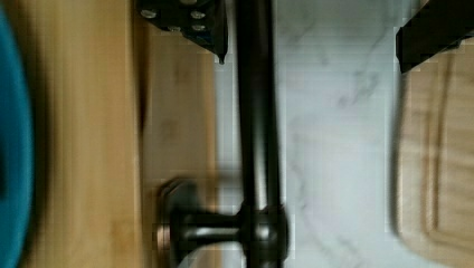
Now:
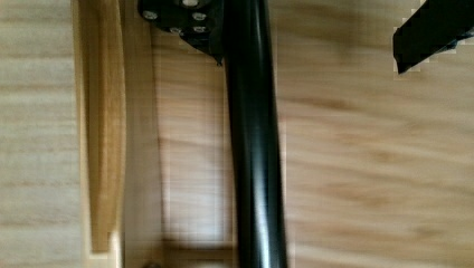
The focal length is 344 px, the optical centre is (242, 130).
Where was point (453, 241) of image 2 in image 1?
out of view
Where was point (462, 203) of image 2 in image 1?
out of view
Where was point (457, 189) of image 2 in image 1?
out of view
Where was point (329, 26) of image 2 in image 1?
out of view
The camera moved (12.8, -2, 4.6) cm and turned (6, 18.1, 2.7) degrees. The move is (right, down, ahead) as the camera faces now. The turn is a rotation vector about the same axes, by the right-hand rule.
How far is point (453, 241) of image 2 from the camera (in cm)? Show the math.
Match in image 1: out of view, so can't triangulate
Estimated depth ≈ 23.1 cm
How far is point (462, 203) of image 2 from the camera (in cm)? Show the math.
Match in image 1: out of view, so can't triangulate
Estimated depth ≈ 23.2 cm
